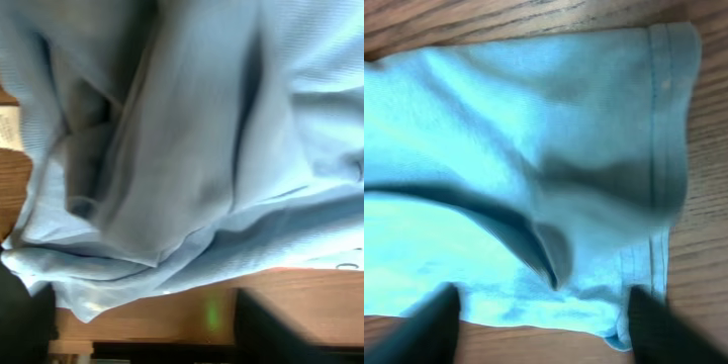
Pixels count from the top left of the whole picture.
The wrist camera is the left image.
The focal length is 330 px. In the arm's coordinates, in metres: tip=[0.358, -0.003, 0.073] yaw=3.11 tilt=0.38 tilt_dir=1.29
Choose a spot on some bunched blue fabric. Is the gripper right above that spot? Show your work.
Bunched blue fabric: at (227, 121)
Spot straight below the gripper: (163, 129)
Error right in the picture ≈ 0.022 m
Error up in the picture ≈ 0.028 m
Picture right, in the arm's axes = (cos(yaw), sin(yaw)) = (cos(3.11), sin(3.11)) = (-1.000, 0.032)
Picture up, in the arm's axes = (-sin(yaw), cos(yaw)) = (-0.032, -1.000)
Move = error right * picture right + error up * picture up = 0.022 * (-1.000, 0.032) + 0.028 * (-0.032, -1.000) = (-0.023, -0.027) m
Goal = tip + move = (0.358, -0.003) + (-0.023, -0.027) = (0.335, -0.030) m
Length of the move = sqrt((-0.023)^2 + (-0.027)^2) = 0.035 m
Lined up (within 0.02 m)? 0.035 >= 0.02, so no
